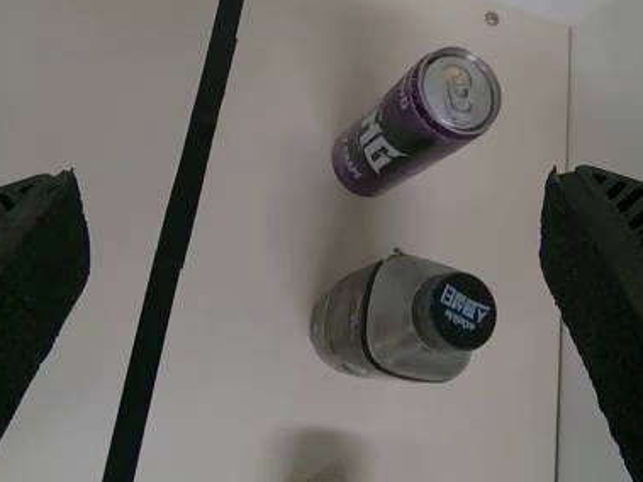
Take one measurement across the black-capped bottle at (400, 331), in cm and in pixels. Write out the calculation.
Actual size: about 6.4 cm
Opposite edges: (388, 375), (420, 259)
Size in the image = sqrt((420 - 388)^2 + (375 - 259)^2) = 120 px
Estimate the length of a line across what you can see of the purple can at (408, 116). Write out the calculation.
Actual size: about 5.1 cm
Opposite edges: (386, 94), (445, 155)
Size in the image = sqrt((445 - 386)^2 + (155 - 94)^2) = 85 px
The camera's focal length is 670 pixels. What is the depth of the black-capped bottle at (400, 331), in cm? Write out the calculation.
Distance = focal length * actual size / size in the image = 670 * 6.4 / 120 = 35.7 cm
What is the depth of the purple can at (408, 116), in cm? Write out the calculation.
Distance = focal length * actual size / size in the image = 670 * 5.1 / 85 = 40.2 cm
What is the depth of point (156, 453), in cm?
40.8
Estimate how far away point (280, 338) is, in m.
0.455
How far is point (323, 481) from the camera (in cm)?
43.8
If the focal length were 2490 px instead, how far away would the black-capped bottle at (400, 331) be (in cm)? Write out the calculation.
Distance = focal length * actual size / size in the image = 2490 * 6.4 / 120 = 132.8 cm
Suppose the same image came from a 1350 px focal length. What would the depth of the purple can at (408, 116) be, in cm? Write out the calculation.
Distance = focal length * actual size / size in the image = 1350 * 5.1 / 85 = 81.0 cm
